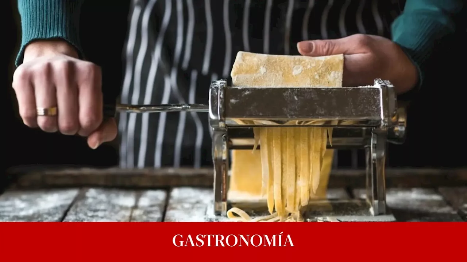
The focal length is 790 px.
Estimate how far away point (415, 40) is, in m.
1.064
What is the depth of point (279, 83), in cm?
89.4
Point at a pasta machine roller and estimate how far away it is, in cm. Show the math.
Location: (300, 109)
Endpoints: (118, 109), (405, 130)
Size in the image = √((405 - 118)² + (130 - 109)²) = 288 px
Actual size ≈ 32.0 cm
Depth = focal length × actual size / size in the image = 790 × 32.0 / 288 = 87.8 cm
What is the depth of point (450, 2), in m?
1.069
